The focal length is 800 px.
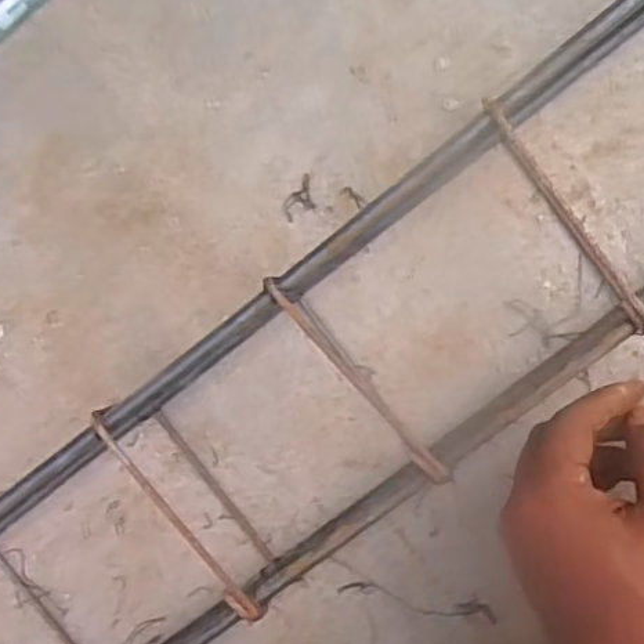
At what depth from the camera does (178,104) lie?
1.634ft

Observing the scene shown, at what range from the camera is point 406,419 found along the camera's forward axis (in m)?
0.482

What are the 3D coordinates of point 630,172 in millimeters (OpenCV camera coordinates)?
(179, -86, 460)

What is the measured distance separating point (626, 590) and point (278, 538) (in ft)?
0.813

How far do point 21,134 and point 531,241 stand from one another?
1.032 ft

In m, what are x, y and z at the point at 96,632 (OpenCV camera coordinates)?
(-0.148, 0.204, 0.525)

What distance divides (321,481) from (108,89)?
26.8 centimetres

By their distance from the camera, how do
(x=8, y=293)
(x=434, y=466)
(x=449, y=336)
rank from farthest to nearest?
(x=8, y=293) → (x=449, y=336) → (x=434, y=466)

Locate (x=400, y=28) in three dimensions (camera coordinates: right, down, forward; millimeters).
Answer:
(46, -166, 474)

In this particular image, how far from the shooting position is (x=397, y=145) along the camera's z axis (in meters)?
0.477

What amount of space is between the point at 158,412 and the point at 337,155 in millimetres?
193

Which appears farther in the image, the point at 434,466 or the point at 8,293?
the point at 8,293

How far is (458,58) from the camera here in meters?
0.467

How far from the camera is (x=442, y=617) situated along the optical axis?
48.7 cm

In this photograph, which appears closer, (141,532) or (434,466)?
(434,466)

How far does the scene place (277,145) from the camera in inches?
19.32

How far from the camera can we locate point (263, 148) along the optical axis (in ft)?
1.616

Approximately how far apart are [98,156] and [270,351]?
0.155m

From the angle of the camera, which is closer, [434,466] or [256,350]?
[434,466]

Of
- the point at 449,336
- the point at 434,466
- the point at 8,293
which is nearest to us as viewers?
the point at 434,466

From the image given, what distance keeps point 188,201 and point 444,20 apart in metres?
0.182

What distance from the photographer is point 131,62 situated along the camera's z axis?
50.0cm

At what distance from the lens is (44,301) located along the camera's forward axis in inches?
20.69
